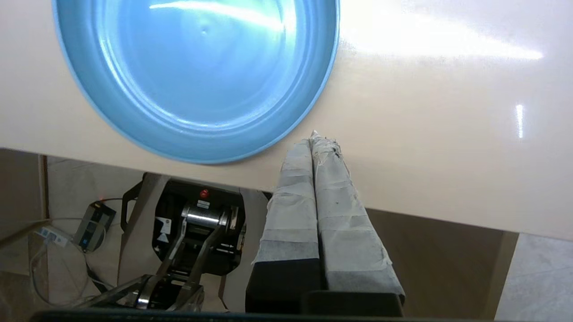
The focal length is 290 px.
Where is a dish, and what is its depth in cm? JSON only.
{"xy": [197, 76], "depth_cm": 23.4}
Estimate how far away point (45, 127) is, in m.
0.25
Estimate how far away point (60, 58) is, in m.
0.23
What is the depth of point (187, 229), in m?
1.03
